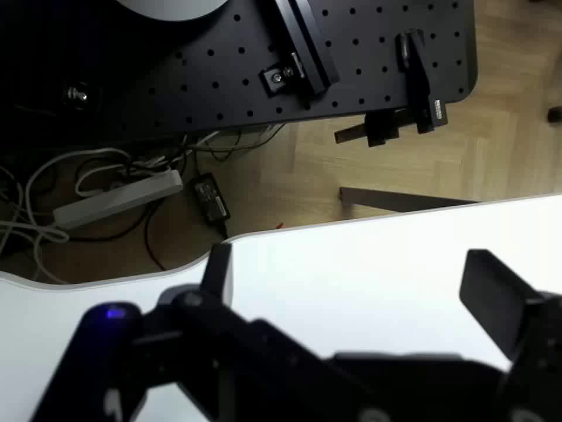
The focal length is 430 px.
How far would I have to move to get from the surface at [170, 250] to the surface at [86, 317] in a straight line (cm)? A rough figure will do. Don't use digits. one hundred twenty-seven centimetres
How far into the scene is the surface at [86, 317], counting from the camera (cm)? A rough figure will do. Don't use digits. ten centimetres
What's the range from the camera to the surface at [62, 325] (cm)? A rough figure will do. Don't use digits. forty-three centimetres
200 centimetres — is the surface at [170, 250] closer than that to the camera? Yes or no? yes
